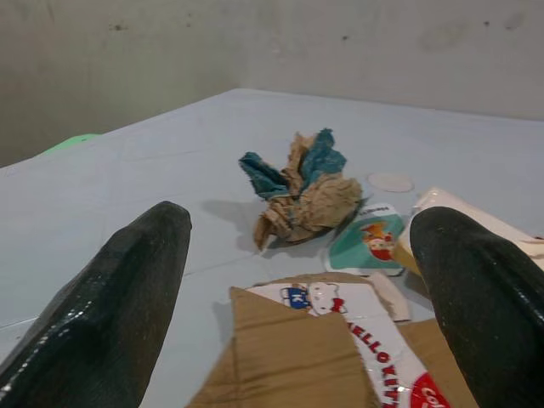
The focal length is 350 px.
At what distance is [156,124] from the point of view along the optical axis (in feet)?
1.76

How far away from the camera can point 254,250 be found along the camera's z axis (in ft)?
0.85

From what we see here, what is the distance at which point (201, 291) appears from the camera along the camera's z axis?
0.22m

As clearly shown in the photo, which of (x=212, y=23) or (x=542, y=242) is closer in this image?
(x=542, y=242)

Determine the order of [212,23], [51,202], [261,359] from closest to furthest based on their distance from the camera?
1. [261,359]
2. [51,202]
3. [212,23]

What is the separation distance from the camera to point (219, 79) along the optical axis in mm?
866

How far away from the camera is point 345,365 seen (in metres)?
0.16

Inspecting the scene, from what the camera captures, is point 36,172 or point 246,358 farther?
point 36,172

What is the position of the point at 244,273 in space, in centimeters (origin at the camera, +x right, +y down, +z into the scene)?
(-1.8, 5.0, 23.7)

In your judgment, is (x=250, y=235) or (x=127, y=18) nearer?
(x=250, y=235)

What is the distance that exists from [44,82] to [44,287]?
103.0 cm

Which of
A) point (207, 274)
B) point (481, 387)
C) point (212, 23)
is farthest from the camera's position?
point (212, 23)

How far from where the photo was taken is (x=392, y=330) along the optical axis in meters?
0.19

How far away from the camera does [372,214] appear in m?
0.29

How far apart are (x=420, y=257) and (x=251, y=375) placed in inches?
4.14

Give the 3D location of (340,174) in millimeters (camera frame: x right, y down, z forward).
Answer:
(58, -21, 288)

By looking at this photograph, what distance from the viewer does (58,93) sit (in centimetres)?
101.4

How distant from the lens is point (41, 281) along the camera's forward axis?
226 mm

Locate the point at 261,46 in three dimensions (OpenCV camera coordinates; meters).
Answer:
(-0.024, -0.375, 0.840)

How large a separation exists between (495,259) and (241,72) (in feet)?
2.83

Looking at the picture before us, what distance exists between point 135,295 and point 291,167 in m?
0.24

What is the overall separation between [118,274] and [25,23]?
3.954 feet

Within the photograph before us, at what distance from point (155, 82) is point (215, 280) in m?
0.80
